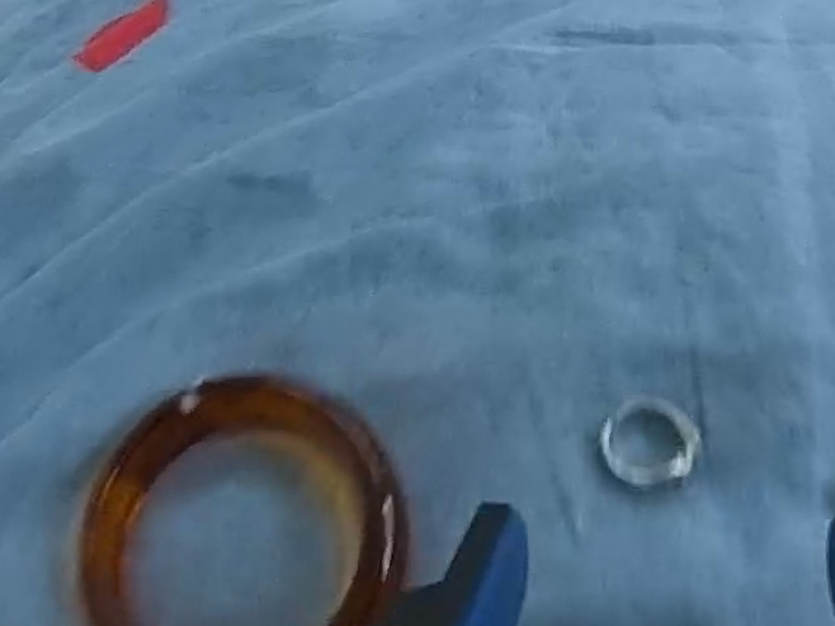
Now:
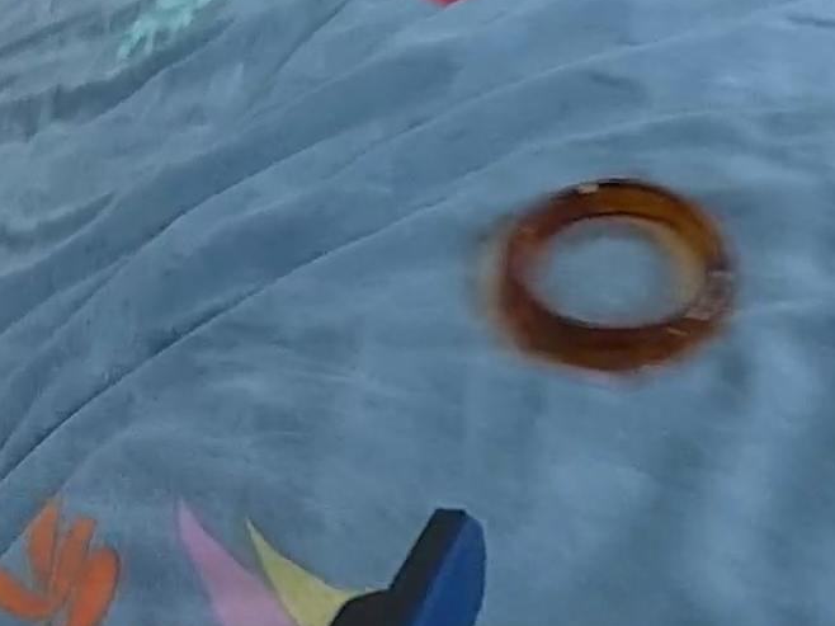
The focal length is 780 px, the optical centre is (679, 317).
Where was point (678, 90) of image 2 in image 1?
[361, 184]
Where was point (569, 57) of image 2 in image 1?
[218, 144]
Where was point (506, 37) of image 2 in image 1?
[148, 119]
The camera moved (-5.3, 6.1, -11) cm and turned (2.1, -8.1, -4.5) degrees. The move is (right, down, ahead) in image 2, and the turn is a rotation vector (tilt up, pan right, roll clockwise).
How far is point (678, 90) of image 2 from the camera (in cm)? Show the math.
Same point in image 1: (361, 184)
Lens distortion: too large to triangulate
Depth ≈ 31.4 cm
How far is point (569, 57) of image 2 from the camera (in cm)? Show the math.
Same point in image 1: (218, 144)
Lens distortion: too large to triangulate
Depth ≈ 32.3 cm
